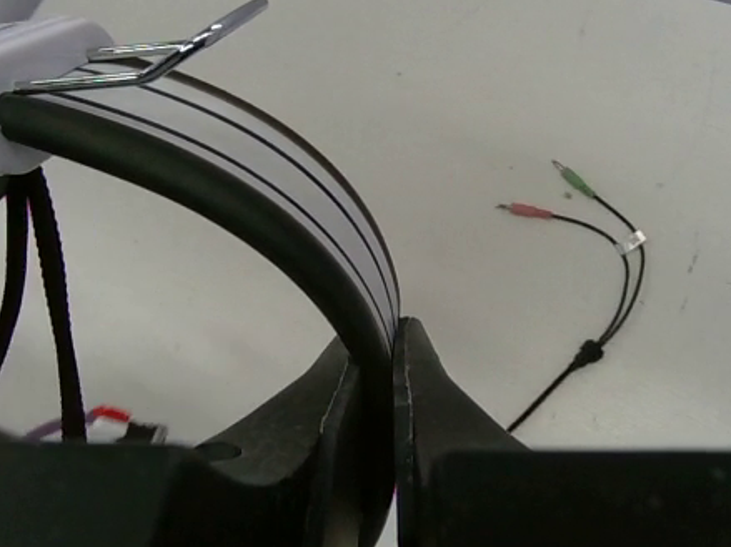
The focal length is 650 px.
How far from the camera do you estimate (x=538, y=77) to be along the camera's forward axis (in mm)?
576

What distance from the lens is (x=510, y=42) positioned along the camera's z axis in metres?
0.597

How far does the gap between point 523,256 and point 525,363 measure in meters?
0.089

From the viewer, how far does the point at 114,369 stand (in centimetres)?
63.7

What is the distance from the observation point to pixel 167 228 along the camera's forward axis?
666 millimetres

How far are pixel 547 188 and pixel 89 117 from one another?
0.492m

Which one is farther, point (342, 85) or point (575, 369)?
point (342, 85)

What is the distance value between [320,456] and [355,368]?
36 millimetres

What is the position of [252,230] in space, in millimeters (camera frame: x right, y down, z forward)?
(-17, -7, 100)

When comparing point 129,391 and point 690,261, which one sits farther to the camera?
point 129,391

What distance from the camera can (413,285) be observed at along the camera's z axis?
21.99 inches

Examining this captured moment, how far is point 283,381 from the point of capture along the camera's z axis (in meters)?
0.574

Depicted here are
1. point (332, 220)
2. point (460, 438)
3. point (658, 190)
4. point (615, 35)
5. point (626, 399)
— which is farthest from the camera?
point (615, 35)

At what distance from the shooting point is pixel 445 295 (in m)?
0.547

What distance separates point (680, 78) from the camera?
53.1 cm

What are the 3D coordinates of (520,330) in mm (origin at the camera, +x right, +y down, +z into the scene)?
(124, 45, 517)

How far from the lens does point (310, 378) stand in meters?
0.106

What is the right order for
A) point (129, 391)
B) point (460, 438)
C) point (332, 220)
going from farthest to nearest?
1. point (129, 391)
2. point (332, 220)
3. point (460, 438)

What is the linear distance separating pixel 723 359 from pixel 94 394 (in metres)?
0.549

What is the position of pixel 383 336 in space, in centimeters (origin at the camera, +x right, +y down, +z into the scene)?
(0.3, 1.1, 11.6)

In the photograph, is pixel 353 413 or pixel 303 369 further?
pixel 303 369

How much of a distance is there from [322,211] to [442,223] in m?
0.463

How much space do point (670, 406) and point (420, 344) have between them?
40.8 cm
